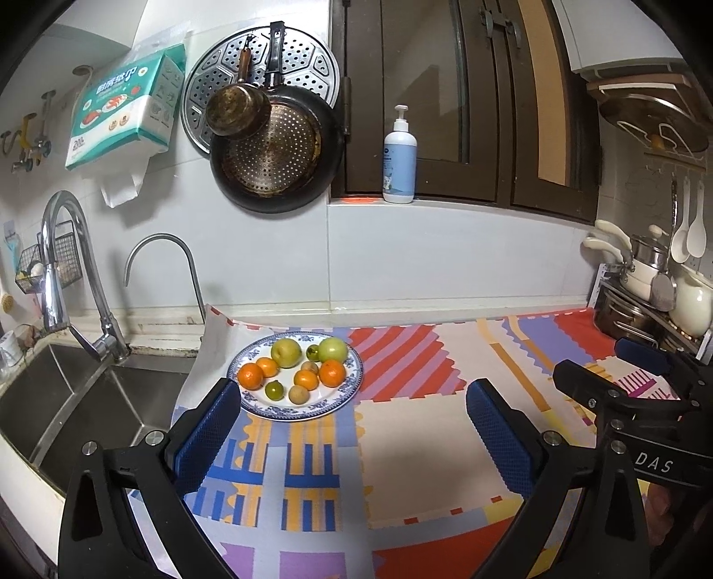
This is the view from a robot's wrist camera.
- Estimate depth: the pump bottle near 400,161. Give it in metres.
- approximately 0.429 metres
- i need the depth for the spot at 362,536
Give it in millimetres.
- approximately 196 millimetres
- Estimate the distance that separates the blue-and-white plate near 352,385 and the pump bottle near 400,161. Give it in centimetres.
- approximately 38.2 centimetres
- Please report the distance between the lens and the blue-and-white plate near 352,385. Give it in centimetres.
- approximately 38.9 centimetres
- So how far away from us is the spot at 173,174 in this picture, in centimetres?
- approximately 39.4 centimetres
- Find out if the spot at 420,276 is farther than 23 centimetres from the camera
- yes
